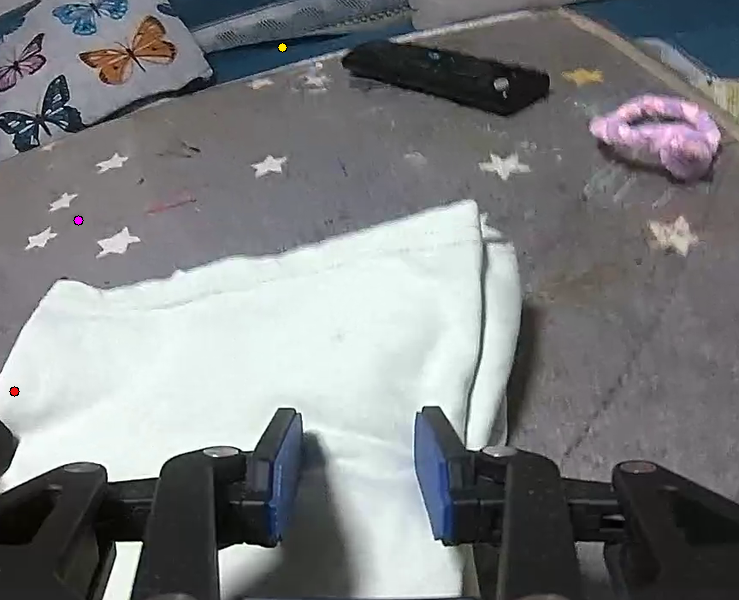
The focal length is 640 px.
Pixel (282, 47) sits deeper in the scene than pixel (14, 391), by 1401 mm.
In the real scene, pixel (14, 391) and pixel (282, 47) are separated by 1579 mm, point to point.
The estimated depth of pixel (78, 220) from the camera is 371 mm.
